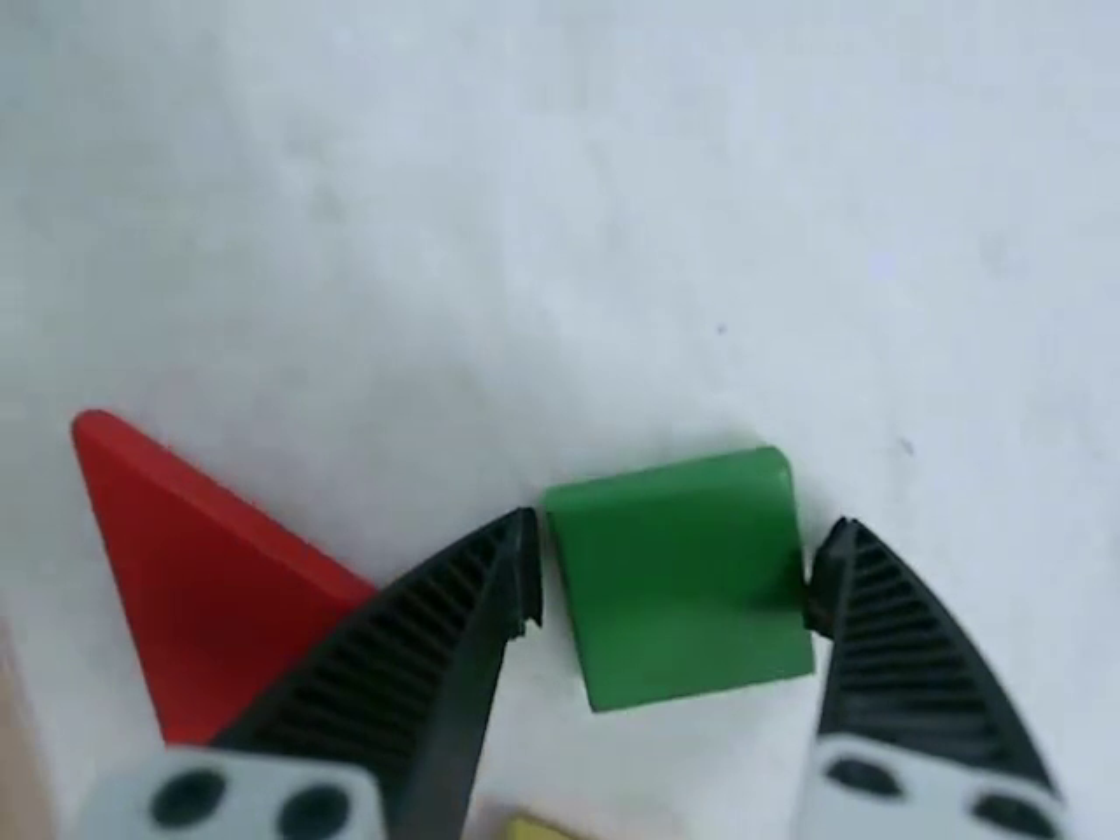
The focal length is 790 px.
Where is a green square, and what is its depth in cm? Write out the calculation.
Pixel: (683, 578)
Edges: (566, 601), (800, 558)
Apparent size = sqrt((800 - 566)^2 + (601 - 558)^2) = 238 px
Real size: about 3.5 cm
Depth = focal length * real size / apparent size = 790 * 3.5 / 238 = 11.6 cm
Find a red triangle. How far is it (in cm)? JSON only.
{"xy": [193, 560], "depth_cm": 11.5}
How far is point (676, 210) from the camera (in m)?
0.112
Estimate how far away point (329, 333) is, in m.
0.116
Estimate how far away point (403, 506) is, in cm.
12.3
